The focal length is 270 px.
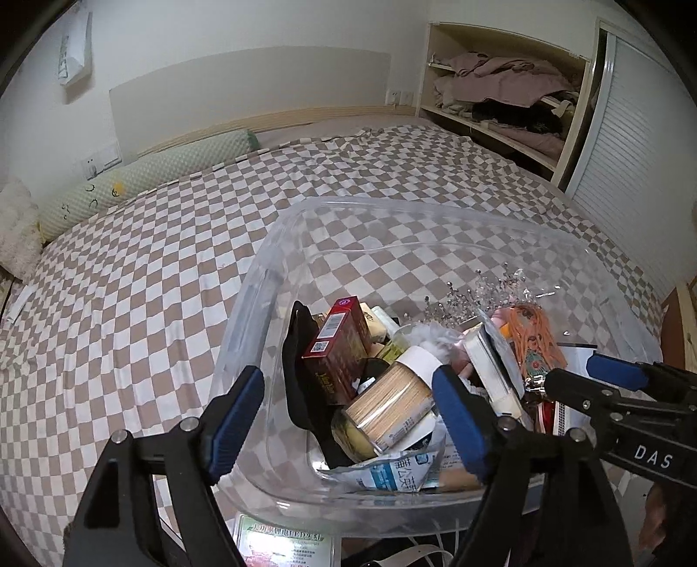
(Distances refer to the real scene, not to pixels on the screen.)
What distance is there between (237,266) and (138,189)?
1.936 ft

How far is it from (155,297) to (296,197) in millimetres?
388

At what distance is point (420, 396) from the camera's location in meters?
0.184

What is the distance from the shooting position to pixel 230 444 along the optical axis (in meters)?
0.072

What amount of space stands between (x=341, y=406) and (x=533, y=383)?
0.181m

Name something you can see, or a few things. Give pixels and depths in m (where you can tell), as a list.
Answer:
- checked bedspread (152, 271): 0.437 m
- clear plastic bin (304, 217)
- white-capped toothpick jar (387, 403): 0.186 m
- printed packet (283, 541)
- green bolster (144, 183): 0.629 m
- red box (337, 349): 0.209 m

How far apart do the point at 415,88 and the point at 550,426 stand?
148.5 centimetres

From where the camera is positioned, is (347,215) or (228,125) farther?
(228,125)

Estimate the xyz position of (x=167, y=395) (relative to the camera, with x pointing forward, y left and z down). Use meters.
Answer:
(0.296, 0.248, 0.135)

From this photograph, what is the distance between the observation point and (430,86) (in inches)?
40.00

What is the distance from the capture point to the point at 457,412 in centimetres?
8.4

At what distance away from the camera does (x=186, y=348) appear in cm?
34.4

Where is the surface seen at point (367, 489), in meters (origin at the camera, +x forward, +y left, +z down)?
(0.167, -0.017, 0.146)

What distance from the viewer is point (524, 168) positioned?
88.5 cm

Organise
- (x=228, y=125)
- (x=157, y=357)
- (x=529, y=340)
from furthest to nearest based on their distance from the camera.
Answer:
(x=228, y=125) > (x=157, y=357) > (x=529, y=340)

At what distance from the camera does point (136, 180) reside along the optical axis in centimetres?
61.4

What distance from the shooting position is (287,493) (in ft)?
0.329
